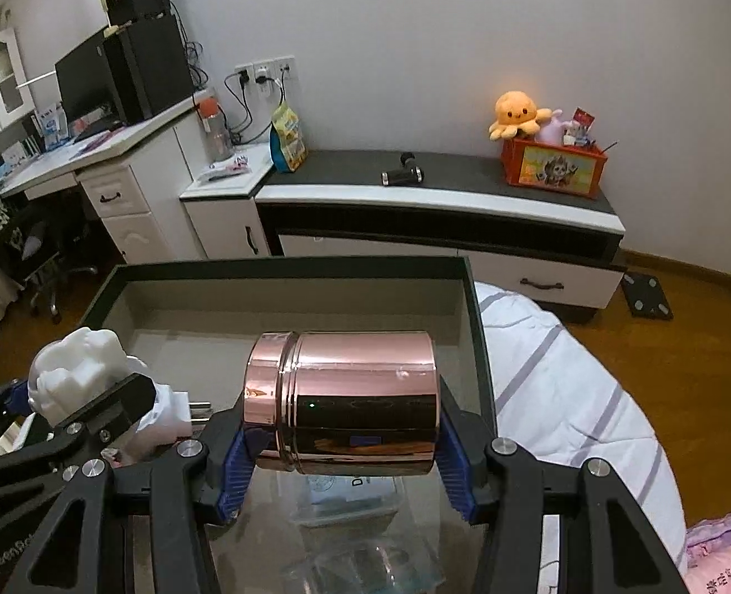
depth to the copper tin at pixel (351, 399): 8.9cm
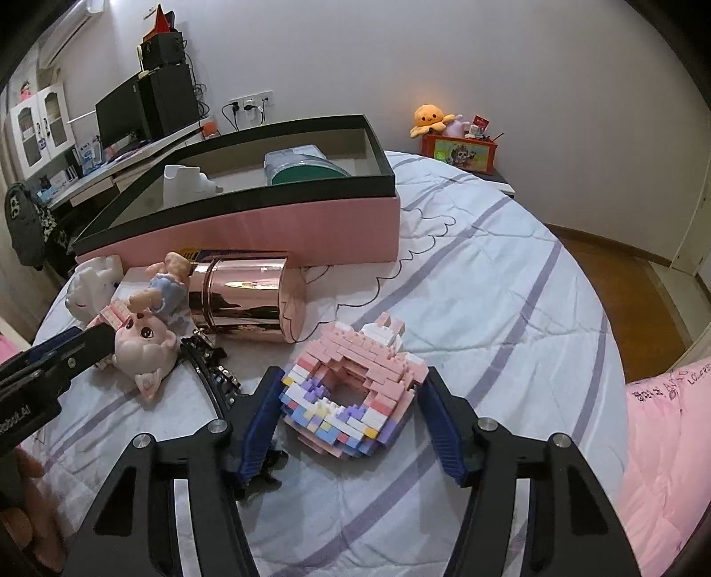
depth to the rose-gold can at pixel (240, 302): 11.7cm
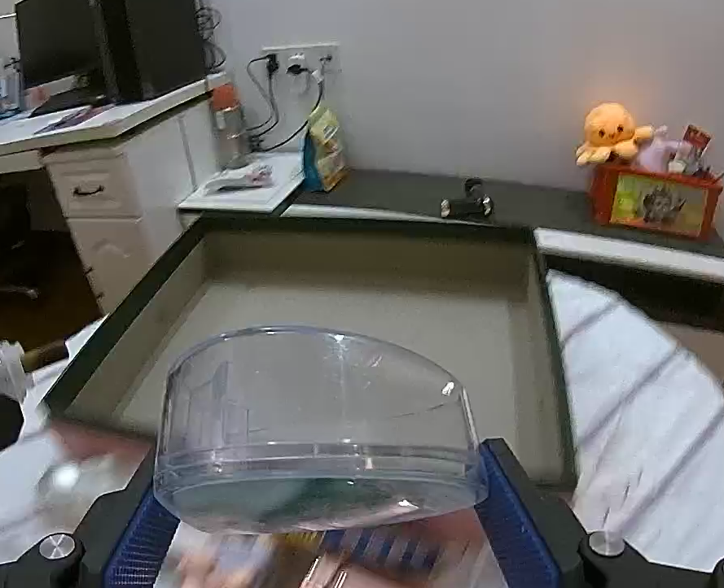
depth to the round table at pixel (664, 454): 25.0cm
